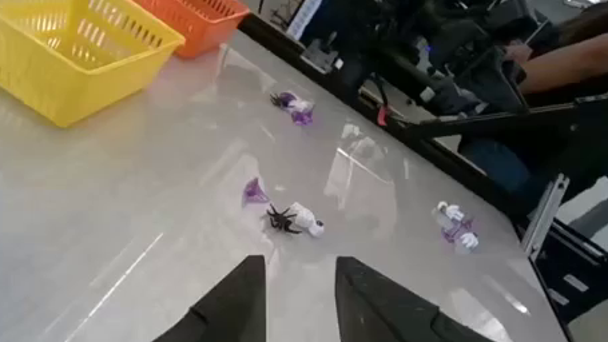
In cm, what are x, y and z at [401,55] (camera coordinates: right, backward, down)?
(14.7, -69.1, -17.6)

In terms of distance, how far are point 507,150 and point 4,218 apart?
79.8cm

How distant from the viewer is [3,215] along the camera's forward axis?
218mm

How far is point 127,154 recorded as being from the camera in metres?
0.31

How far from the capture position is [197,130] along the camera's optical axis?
15.51 inches

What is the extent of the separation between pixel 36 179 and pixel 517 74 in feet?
1.90

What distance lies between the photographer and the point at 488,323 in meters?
0.43

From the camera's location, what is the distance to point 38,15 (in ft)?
1.13

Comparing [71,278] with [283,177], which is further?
[283,177]

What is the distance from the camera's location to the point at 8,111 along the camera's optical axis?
0.28m

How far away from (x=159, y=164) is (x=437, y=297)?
28.1 cm

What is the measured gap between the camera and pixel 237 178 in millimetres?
372

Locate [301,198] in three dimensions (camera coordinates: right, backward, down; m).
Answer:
(-0.004, -0.407, 0.026)

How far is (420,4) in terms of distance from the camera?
63.4 cm

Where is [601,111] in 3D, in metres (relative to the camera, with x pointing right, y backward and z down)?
(0.451, -0.707, -0.089)

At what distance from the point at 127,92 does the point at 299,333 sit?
0.793 ft

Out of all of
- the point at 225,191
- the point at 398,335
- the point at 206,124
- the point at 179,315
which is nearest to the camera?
the point at 398,335

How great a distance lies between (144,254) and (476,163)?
2.303ft

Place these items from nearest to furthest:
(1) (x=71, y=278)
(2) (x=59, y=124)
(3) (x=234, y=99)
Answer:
(1) (x=71, y=278) → (2) (x=59, y=124) → (3) (x=234, y=99)

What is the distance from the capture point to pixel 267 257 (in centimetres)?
31.7

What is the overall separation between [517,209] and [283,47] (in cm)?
48.2

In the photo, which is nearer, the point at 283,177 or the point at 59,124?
the point at 59,124
